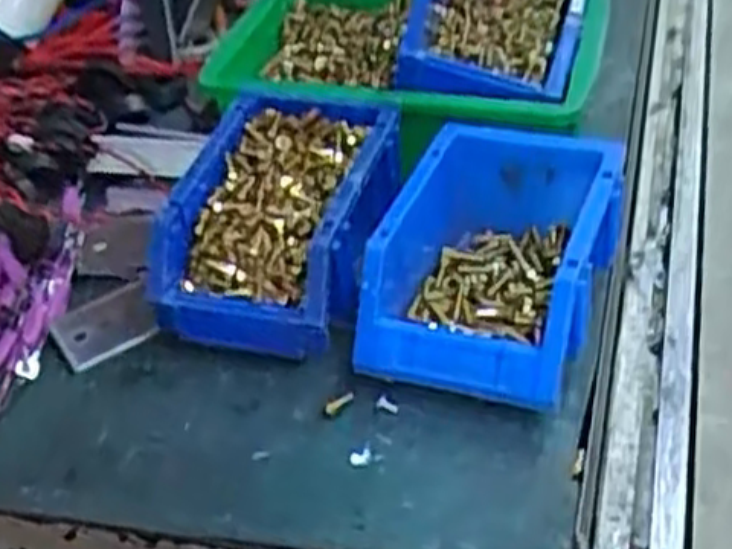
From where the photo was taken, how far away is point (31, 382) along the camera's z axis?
1.872 ft

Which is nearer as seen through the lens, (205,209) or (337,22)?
(205,209)

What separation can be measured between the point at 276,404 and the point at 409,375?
7.3 centimetres

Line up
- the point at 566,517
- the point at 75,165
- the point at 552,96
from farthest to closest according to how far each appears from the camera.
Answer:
1. the point at 75,165
2. the point at 552,96
3. the point at 566,517

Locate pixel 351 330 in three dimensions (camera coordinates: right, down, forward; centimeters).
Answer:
(-0.7, 2.9, 53.7)

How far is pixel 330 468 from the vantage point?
0.513 m

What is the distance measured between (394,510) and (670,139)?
1.404ft

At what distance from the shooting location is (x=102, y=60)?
0.765 meters

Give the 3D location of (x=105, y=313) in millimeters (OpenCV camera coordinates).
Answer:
(-148, 22, 600)

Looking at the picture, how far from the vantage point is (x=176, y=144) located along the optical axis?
69.4 cm

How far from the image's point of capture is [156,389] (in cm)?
56.3

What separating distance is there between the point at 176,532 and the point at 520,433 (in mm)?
174

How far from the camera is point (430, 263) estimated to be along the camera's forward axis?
1.956 ft

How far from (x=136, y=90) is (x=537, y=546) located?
18.03 inches

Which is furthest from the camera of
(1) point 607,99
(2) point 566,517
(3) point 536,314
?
(1) point 607,99

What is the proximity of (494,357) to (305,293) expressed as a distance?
4.12 inches

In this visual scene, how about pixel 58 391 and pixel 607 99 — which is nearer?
pixel 58 391

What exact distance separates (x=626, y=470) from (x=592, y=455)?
0.061ft

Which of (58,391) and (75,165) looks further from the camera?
(75,165)

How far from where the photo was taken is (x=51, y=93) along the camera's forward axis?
0.732 metres

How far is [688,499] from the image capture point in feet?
1.623

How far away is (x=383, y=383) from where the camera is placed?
0.534 metres

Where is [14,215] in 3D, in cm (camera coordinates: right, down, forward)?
(-20.8, -3.5, 62.7)
